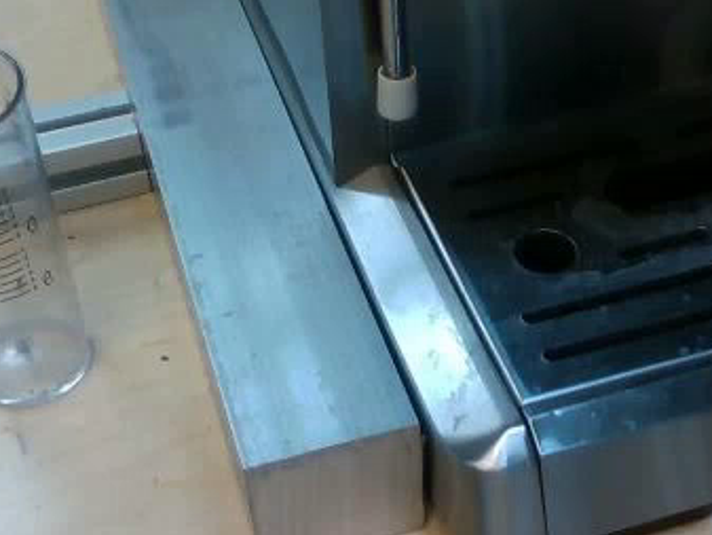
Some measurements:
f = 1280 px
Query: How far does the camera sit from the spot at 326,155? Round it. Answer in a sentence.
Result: The spot at 326,155 lies at roughly 17 in from the camera.
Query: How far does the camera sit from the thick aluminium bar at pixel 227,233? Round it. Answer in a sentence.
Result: The thick aluminium bar at pixel 227,233 lies at roughly 16 in from the camera.
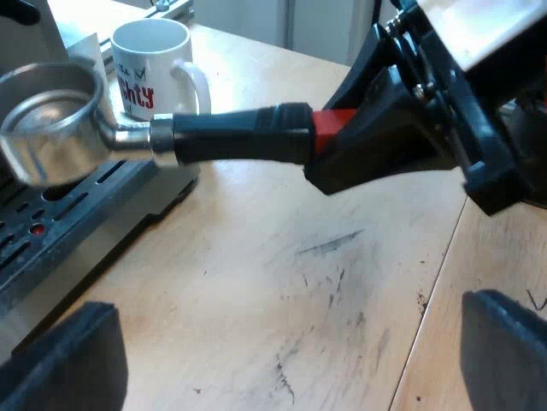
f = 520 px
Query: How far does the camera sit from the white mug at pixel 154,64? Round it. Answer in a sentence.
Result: The white mug at pixel 154,64 lies at roughly 20 in from the camera.
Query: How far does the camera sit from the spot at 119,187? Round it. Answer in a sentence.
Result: The spot at 119,187 lies at roughly 17 in from the camera.
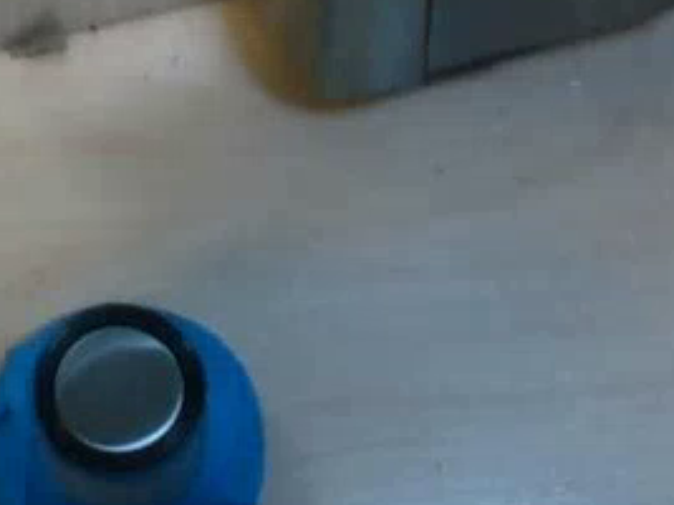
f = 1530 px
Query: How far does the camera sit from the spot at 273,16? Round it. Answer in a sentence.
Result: The spot at 273,16 lies at roughly 11 in from the camera.
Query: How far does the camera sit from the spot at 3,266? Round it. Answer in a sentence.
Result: The spot at 3,266 lies at roughly 11 in from the camera.
